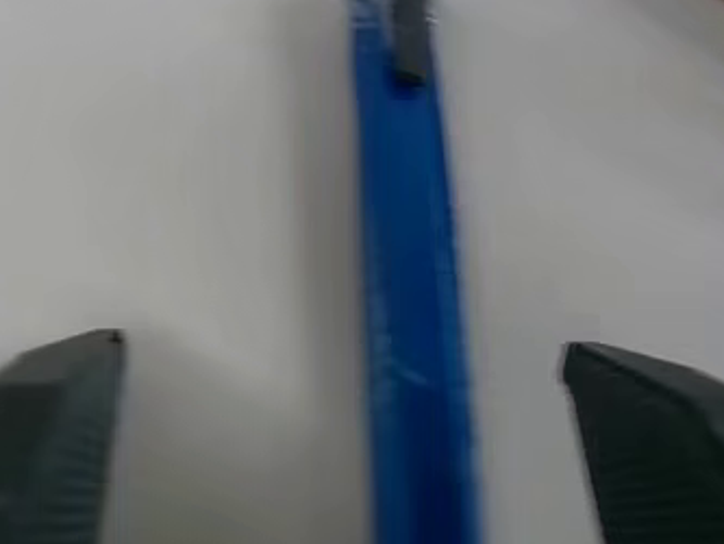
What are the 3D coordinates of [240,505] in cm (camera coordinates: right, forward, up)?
(-1.4, 9.7, -2.7)

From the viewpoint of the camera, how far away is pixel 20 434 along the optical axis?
67 millimetres

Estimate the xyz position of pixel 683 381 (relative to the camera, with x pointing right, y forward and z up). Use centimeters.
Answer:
(3.0, 8.2, -1.0)

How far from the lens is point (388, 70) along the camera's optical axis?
5.15 inches

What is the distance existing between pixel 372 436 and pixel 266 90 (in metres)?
0.059

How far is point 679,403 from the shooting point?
7.7cm

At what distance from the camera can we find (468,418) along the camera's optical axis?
107 millimetres

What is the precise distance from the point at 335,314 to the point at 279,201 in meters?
0.019

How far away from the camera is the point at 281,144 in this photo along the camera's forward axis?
130 millimetres

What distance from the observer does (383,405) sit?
4.19 inches

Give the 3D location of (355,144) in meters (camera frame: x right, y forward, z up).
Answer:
(-0.001, 0.129, 0.019)

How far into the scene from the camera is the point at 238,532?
95 millimetres

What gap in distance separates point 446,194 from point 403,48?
0.026 meters

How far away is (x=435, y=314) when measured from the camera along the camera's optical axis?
0.113 meters

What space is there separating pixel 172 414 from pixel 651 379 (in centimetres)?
5.3

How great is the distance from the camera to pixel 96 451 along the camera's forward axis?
8.3 centimetres

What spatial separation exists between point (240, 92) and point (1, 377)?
7.0 cm

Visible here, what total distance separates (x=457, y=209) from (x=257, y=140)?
0.108 ft
